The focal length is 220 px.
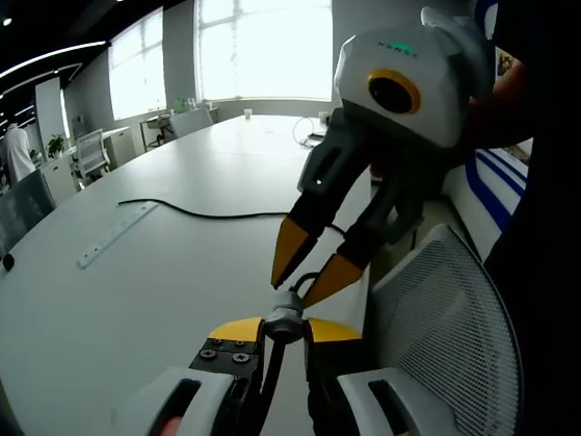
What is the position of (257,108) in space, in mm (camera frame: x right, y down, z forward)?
(-397, -1335, 2436)

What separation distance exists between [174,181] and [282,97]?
6.826ft

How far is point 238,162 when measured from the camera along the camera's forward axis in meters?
0.821

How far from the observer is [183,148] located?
1061mm

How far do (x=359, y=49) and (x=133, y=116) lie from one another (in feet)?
15.296

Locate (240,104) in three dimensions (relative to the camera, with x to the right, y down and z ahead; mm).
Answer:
(-619, -1434, 2471)

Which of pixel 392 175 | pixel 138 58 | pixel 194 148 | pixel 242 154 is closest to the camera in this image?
pixel 392 175

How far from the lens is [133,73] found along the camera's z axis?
8.773 ft

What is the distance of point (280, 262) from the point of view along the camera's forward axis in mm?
148

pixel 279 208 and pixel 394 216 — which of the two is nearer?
pixel 394 216

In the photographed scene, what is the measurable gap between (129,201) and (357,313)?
71.6 centimetres

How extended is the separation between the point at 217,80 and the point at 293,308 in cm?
317.5

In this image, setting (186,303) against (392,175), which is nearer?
(392,175)

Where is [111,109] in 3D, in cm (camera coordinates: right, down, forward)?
(-386.9, -239.7, 317.3)

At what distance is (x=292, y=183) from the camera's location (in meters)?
0.666

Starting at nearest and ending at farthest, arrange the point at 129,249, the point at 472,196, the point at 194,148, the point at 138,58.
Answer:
the point at 129,249 < the point at 194,148 < the point at 472,196 < the point at 138,58

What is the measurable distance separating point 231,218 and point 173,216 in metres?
0.162

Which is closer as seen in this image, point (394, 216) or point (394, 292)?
point (394, 216)

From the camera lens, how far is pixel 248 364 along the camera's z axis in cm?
6.7

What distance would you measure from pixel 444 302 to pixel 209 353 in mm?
249

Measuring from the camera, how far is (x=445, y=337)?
0.171m

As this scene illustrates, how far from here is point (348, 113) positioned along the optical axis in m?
0.133

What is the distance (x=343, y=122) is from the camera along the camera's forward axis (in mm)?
137
